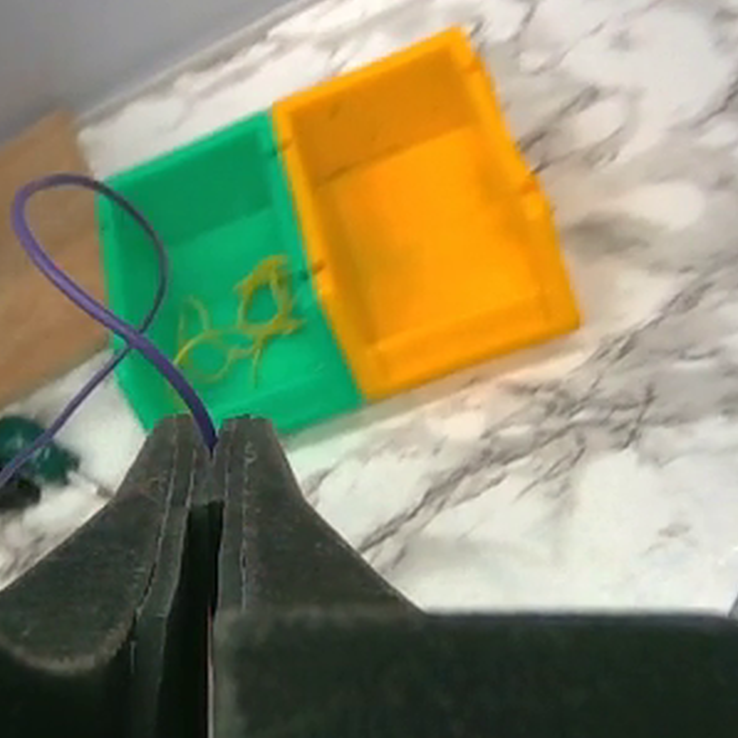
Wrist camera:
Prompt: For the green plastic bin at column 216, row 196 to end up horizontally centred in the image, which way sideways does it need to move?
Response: right

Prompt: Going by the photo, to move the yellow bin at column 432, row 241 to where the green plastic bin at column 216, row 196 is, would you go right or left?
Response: left

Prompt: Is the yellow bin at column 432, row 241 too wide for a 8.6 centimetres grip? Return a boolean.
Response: true

